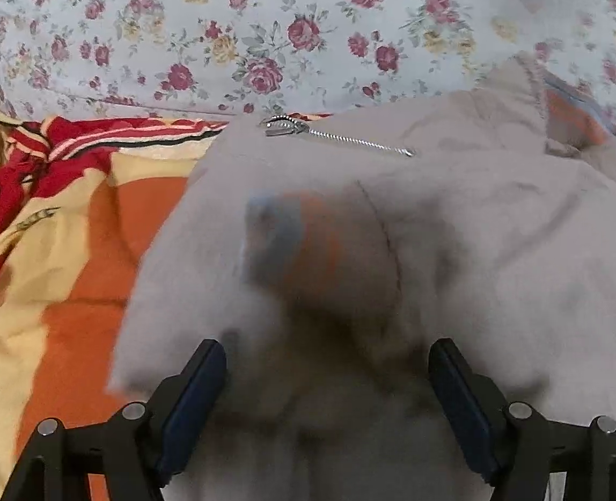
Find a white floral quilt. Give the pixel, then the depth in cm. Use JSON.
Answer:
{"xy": [290, 1], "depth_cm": 20.6}

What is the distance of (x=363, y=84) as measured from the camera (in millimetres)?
234

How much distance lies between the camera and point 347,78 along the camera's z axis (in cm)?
23.3

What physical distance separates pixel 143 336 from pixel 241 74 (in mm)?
212

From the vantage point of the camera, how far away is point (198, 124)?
0.852ft

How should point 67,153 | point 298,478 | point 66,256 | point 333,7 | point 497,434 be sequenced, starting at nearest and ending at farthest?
point 497,434 → point 298,478 → point 66,256 → point 333,7 → point 67,153

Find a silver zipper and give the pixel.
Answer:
(338, 137)

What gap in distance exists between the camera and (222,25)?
0.711ft

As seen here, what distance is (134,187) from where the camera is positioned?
219 millimetres

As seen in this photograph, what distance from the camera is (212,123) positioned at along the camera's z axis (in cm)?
25.9

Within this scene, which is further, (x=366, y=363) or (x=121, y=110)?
(x=121, y=110)

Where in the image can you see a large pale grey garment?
[504,254]

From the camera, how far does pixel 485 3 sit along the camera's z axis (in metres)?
0.187

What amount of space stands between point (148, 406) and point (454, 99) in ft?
0.861

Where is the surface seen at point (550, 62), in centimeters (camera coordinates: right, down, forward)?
(20.8, -16.7, 19.6)

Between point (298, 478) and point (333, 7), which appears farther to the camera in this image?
point (333, 7)

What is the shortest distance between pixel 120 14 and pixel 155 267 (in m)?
0.263

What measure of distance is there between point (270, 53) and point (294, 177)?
135 millimetres

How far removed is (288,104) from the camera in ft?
0.824

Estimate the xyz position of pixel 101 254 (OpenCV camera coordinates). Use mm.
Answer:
(-126, 2, 174)
